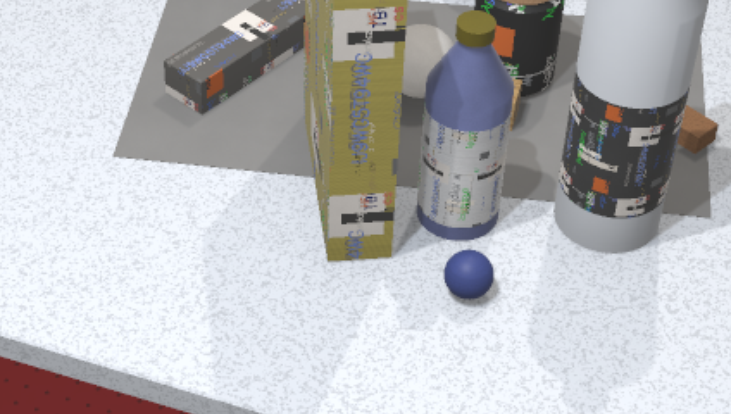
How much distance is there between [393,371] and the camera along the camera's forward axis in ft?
4.019

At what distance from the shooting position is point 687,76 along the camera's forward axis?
1.219 metres

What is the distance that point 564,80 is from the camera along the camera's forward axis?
149.0 centimetres

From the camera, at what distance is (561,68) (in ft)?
4.930

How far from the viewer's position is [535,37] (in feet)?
4.648

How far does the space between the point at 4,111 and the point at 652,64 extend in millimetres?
592

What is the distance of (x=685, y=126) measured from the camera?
4.642ft

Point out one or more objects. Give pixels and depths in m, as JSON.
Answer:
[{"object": "bottle", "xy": [631, 83], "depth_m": 1.204}, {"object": "box", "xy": [354, 38], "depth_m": 1.152}, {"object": "jar", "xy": [524, 11], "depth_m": 1.397}]

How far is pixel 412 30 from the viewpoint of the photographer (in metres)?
1.430

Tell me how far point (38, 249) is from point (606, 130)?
1.541ft

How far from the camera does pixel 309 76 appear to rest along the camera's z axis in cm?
136.0

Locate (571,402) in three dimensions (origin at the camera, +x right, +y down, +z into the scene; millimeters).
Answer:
(155, 147, 1209)

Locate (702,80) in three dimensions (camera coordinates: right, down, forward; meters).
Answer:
(0.312, -0.118, 1.496)

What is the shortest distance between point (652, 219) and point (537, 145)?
5.82 inches
